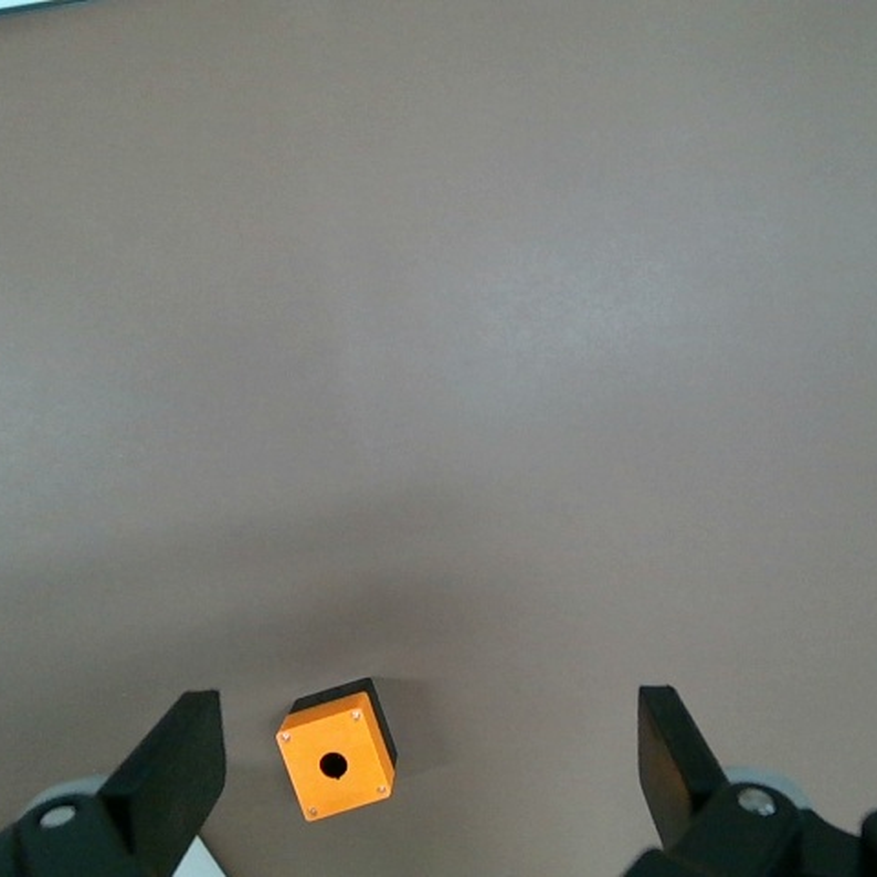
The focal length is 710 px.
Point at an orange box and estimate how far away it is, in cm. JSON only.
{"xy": [337, 748], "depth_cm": 55.9}
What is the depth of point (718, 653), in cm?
62.1
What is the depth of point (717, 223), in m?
0.591
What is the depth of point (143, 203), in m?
0.581
